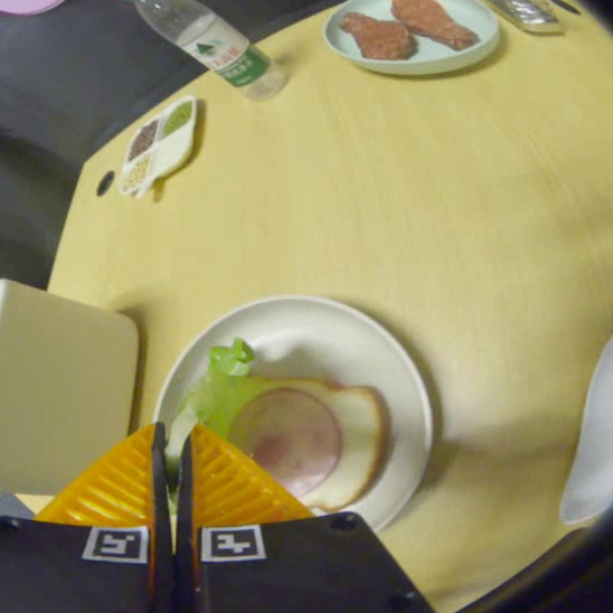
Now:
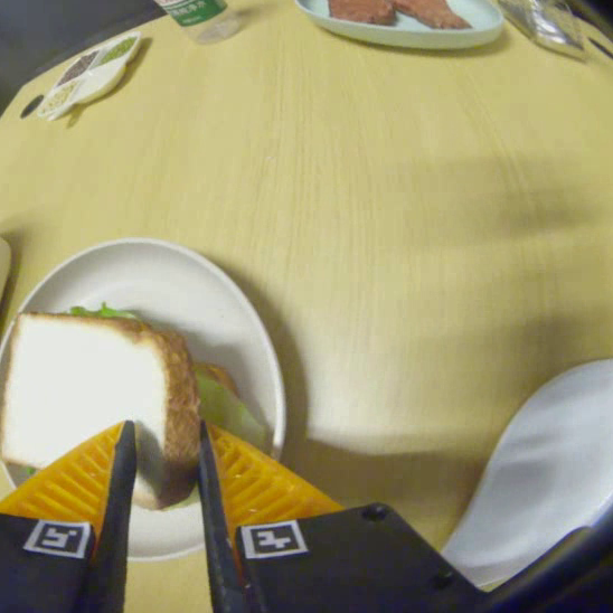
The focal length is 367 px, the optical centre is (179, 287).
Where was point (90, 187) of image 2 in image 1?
[201, 255]
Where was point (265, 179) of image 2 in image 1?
[364, 225]
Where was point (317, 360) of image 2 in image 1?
[446, 370]
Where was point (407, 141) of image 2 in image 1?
[467, 166]
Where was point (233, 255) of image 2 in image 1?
[355, 296]
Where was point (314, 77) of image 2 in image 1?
[372, 120]
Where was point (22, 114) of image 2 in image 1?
[99, 192]
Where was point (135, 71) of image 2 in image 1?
[203, 136]
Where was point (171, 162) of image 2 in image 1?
[274, 222]
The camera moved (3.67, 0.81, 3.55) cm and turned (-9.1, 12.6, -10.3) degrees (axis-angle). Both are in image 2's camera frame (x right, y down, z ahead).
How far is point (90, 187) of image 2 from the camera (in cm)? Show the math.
Same point in image 1: (201, 255)
Lens distortion: too large to triangulate
Depth ≈ 32.1 cm
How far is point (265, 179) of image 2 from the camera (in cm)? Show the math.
Same point in image 1: (364, 225)
Lens distortion: too large to triangulate
Depth ≈ 22.3 cm
